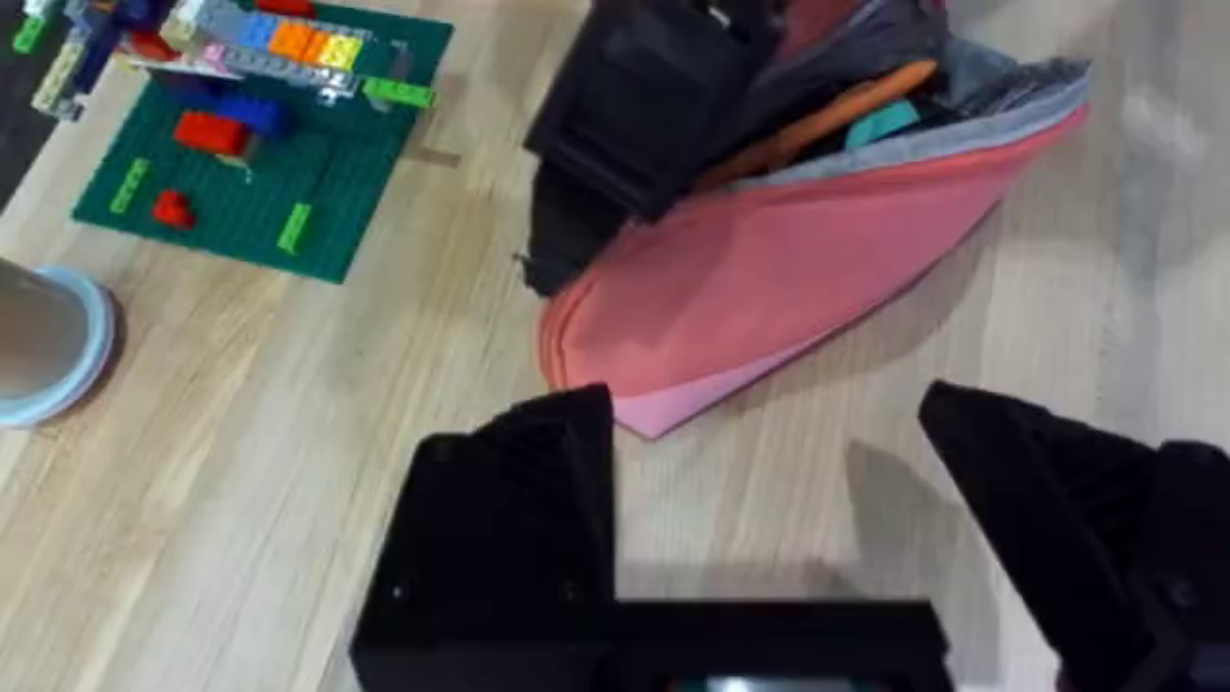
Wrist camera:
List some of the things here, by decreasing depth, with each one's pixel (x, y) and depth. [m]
lime green lego brick: [125, 193], 0.365 m
green lego baseplate: [339, 160], 0.360 m
blue lego brick: [268, 118], 0.350 m
red lego brick: [212, 133], 0.350 m
red lego brick: [172, 206], 0.348 m
lime green lego brick: [289, 237], 0.337 m
red lego brick: [148, 45], 0.325 m
blue lego brick: [260, 27], 0.316 m
orange lego brick: [289, 39], 0.314 m
yellow lego brick: [341, 52], 0.312 m
lime green lego brick: [377, 87], 0.307 m
teal object: [900, 114], 0.298 m
blue lego brick: [100, 47], 0.298 m
yellow lego brick: [68, 56], 0.289 m
pink fabric pouch: [683, 312], 0.250 m

